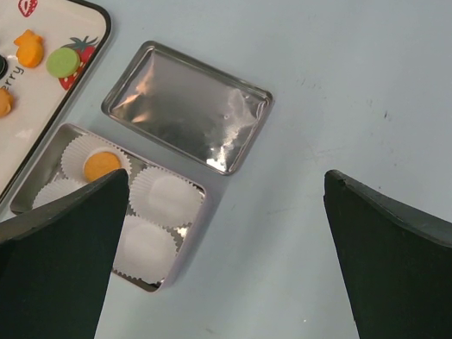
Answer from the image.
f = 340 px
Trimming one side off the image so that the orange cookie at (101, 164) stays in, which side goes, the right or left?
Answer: Right.
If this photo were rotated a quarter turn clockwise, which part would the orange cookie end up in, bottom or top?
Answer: Top.
